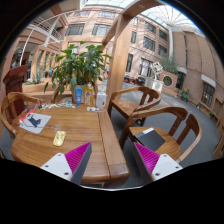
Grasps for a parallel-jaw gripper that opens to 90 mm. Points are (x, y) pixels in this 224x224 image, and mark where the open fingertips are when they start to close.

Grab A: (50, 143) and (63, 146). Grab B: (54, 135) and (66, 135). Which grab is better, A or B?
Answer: B

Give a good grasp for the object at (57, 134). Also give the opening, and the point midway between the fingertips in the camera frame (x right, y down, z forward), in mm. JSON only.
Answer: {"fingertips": [[53, 137], [65, 139]], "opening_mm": 76, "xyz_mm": [-275, 142, 379]}

